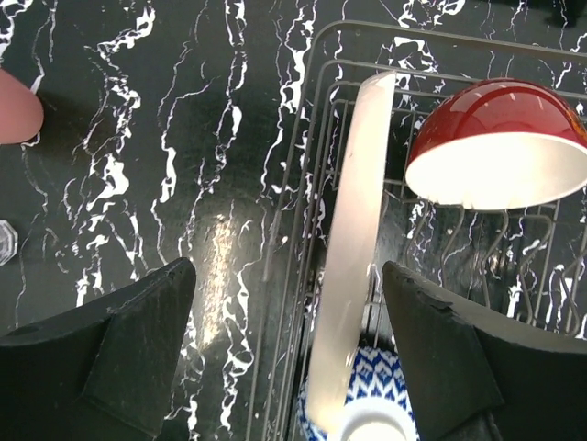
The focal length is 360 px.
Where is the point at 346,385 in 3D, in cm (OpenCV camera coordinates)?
(2.0, 6.2, 13.7)

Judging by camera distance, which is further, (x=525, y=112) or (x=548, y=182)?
(x=548, y=182)

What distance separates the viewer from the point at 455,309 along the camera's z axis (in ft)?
0.31

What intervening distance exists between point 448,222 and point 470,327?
0.900 feet

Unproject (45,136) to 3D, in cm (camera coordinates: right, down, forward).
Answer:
(-24.2, -8.5, 34.3)

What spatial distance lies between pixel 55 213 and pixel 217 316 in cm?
18.8

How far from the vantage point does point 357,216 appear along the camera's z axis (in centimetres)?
12.7

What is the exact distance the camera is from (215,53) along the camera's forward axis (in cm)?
33.4

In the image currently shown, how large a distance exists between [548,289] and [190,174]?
1.164ft

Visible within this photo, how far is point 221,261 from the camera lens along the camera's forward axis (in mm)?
342

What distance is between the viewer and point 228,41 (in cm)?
33.3

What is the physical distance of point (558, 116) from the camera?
204 millimetres

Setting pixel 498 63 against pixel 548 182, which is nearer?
pixel 548 182

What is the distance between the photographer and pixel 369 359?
0.30 metres

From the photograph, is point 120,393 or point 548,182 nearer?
point 120,393

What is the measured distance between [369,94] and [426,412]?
0.395 feet

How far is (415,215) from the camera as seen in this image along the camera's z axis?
33.4 cm

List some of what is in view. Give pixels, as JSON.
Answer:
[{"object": "clear glass", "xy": [4, 243]}]
